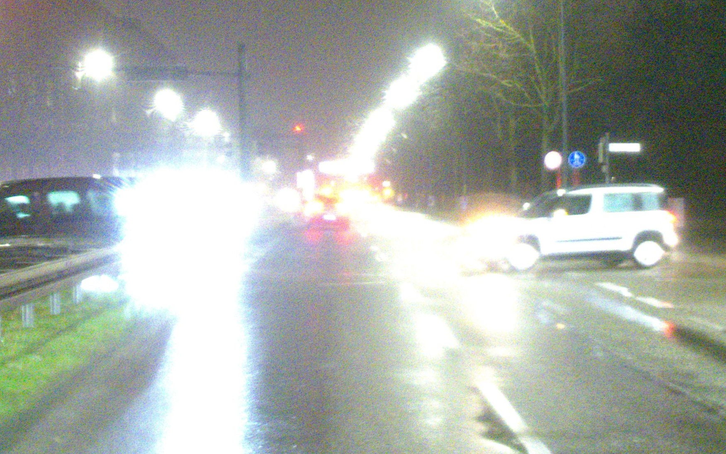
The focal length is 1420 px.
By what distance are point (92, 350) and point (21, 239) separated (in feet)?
23.2

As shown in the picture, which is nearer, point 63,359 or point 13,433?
point 13,433

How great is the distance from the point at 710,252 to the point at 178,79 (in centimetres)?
2230

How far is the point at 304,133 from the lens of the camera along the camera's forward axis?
42.5 m

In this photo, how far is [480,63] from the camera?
56700mm

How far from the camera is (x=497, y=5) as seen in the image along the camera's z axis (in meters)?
57.8

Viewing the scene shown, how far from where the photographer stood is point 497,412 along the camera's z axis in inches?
416

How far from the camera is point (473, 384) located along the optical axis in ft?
39.2

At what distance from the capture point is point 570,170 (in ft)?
174

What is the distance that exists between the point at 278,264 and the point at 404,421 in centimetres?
3242

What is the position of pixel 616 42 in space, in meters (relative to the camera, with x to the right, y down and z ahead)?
(9.59, -6.91, 53.61)

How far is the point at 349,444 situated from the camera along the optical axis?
29.4ft

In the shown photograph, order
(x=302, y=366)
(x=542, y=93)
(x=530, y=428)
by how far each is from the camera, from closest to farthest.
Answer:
1. (x=530, y=428)
2. (x=302, y=366)
3. (x=542, y=93)

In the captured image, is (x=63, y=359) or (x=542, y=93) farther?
(x=542, y=93)

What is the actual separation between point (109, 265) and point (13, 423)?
22.0 ft

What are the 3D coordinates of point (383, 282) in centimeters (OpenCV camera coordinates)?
(35, 92, 2393)

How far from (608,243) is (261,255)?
55.5ft

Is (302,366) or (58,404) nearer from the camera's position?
(58,404)

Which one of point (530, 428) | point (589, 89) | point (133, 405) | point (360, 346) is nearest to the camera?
point (530, 428)

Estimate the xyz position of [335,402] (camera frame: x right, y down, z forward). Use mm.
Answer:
(-215, 1338, 10859)

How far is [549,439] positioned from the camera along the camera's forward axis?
30.5ft

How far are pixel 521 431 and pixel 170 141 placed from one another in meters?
33.3

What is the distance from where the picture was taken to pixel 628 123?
46.0m
